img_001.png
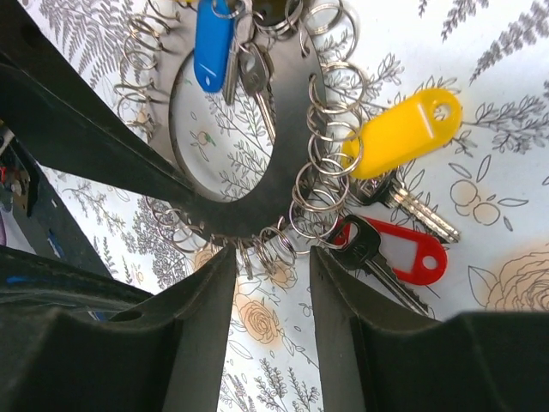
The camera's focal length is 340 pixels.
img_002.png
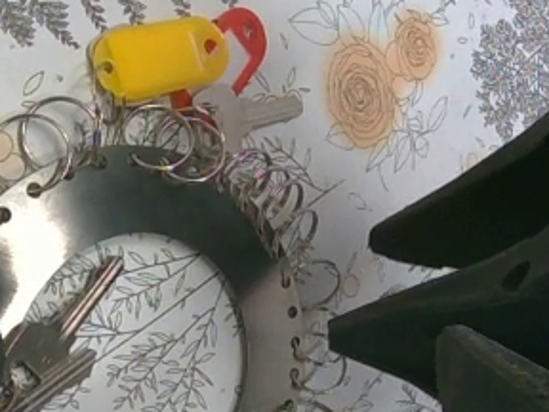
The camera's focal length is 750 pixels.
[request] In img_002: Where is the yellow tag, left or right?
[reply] left
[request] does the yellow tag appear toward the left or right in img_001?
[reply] right
